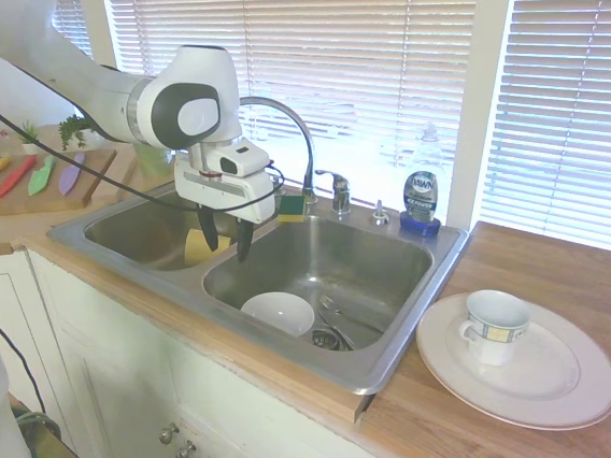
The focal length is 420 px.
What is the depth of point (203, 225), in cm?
74.9
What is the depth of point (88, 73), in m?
0.539
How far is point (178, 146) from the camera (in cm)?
54.3
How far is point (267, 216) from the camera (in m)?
0.649
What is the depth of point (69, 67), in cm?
51.1
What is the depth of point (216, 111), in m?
0.570
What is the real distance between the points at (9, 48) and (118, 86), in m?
0.181
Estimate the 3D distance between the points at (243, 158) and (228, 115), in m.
0.065
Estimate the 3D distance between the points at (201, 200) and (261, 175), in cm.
13.6
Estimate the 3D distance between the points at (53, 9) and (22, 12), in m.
0.032
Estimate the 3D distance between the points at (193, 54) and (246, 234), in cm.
28.6
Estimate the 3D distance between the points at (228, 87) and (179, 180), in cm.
21.0
